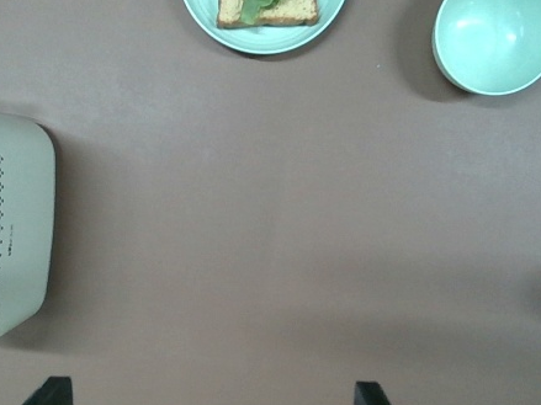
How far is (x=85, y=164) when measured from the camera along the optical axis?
22.86 inches

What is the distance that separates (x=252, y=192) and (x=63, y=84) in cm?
26.5

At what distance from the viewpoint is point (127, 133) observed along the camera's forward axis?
58.0cm

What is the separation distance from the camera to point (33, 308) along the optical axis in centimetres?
54.5

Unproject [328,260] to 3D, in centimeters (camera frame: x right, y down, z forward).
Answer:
(7.1, 7.3, 59.8)

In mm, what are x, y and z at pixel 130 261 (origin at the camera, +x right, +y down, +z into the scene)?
(-177, 75, 590)

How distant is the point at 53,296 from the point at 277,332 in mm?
290

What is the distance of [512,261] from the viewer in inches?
23.91

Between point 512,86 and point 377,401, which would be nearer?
point 377,401

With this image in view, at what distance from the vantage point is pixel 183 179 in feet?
1.923

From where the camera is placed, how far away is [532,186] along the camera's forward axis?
602 millimetres

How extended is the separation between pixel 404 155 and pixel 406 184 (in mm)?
34

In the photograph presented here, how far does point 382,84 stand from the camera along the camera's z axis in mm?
588

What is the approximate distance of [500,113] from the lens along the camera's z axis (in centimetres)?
59.5

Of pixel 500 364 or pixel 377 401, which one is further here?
pixel 500 364

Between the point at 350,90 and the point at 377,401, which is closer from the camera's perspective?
the point at 377,401

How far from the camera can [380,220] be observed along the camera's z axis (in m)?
0.598

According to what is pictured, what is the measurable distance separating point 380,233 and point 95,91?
39.0 centimetres

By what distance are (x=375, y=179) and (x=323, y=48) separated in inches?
6.64

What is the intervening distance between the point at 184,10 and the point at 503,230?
473mm

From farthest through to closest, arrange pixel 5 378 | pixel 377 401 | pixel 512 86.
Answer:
pixel 5 378
pixel 512 86
pixel 377 401

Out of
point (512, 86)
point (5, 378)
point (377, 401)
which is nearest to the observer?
point (377, 401)

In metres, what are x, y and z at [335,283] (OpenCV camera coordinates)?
(0.081, 0.103, 0.600)
